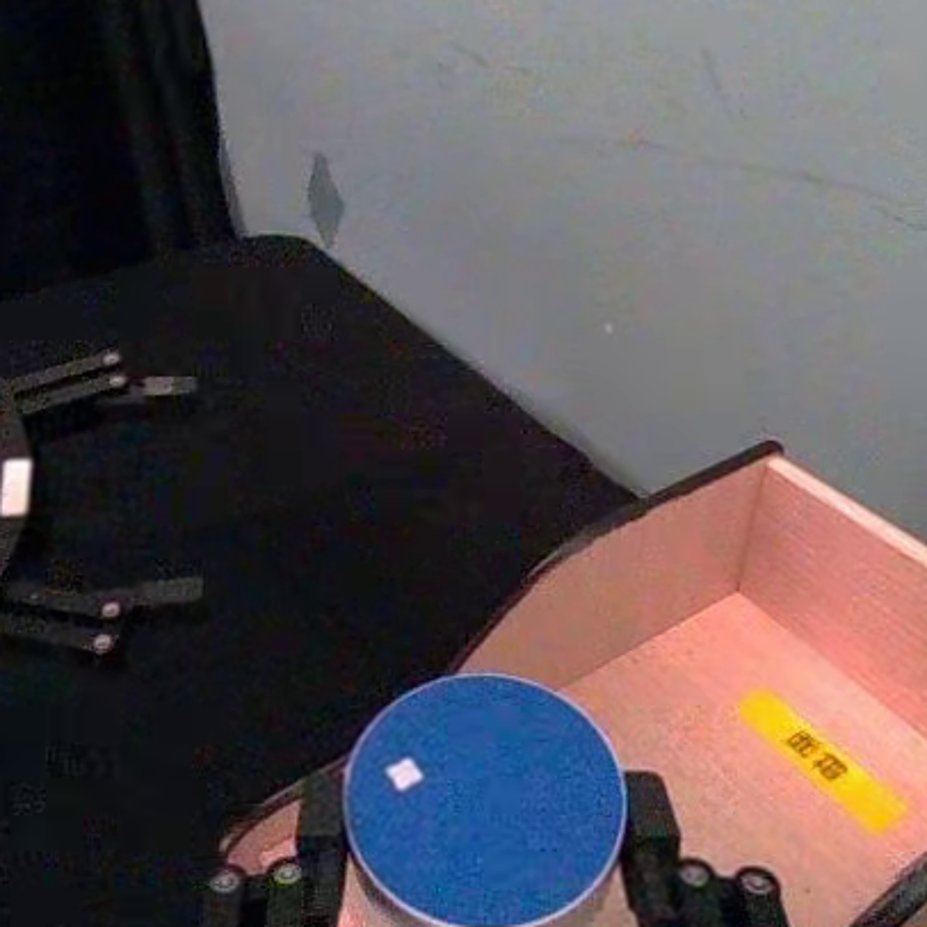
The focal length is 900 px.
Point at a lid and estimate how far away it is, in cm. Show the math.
Pixel: (487, 800)
Edges: (343, 804), (626, 804)
Size in the image = 626 - 343 = 283 px
Real size ≈ 4.7 cm
Distance = focal length * real size / size in the image = 900 * 4.7 / 283 = 14.9 cm
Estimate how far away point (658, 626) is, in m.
0.28
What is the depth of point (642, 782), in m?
0.15
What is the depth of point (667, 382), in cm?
42.5
